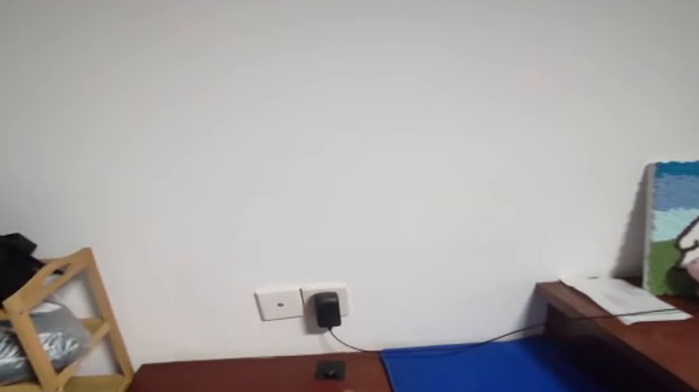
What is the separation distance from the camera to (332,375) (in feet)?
2.582

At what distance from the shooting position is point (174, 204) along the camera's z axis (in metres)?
0.908

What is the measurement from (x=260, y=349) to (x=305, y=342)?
0.094 meters

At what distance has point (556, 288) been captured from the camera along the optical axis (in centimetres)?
86.2

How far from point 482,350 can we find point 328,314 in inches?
12.84

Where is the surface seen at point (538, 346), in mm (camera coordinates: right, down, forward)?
(363, 394, 870)

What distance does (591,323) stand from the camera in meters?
0.750

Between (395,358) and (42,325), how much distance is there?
631 mm

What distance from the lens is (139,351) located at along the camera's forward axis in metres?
0.808

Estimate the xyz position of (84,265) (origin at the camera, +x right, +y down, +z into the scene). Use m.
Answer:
(-0.444, 0.152, 0.653)

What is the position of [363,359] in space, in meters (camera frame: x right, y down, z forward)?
(0.024, 0.429, 0.827)

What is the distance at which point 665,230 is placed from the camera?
82.7 centimetres

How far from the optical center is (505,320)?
2.960ft

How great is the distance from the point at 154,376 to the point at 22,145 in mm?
723

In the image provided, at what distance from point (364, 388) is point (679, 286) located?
61.1 centimetres

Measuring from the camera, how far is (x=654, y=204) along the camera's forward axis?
82.8 cm

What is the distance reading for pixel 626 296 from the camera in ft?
2.672
